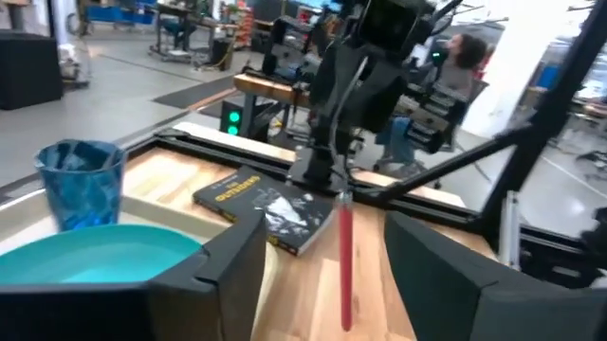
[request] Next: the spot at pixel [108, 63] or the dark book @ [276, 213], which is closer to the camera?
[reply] The dark book @ [276, 213]
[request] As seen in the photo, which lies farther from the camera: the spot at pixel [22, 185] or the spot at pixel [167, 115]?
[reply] The spot at pixel [167, 115]
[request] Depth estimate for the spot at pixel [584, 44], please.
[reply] 1.6 feet
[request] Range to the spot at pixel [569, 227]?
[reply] 8.6 feet
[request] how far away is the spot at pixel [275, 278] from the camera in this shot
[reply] 1.3 feet
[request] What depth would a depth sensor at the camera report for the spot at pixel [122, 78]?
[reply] 13.4 feet
